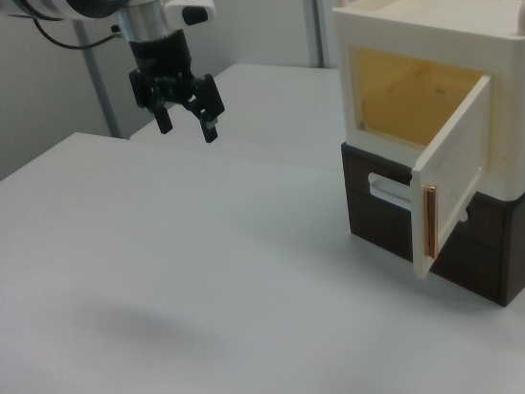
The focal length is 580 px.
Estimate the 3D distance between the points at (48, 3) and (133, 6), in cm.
10.6
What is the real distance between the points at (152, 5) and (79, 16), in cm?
10.3
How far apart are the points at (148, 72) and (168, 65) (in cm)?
3.0
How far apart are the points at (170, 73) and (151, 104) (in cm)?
9.7
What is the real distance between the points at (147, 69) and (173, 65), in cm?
3.7
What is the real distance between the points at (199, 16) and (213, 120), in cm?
15.1
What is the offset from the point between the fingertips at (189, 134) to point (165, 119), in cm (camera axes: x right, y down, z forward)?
-4.0, -2.5, 1.1
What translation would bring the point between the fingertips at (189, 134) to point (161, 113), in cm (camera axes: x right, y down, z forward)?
-4.3, -3.3, 0.2
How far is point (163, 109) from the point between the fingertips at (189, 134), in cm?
5.7
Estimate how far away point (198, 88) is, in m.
0.808
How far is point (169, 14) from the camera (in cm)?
75.8
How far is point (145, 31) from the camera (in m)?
0.758
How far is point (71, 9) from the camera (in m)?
0.660
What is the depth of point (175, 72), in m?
0.806
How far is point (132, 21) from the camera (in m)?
0.752
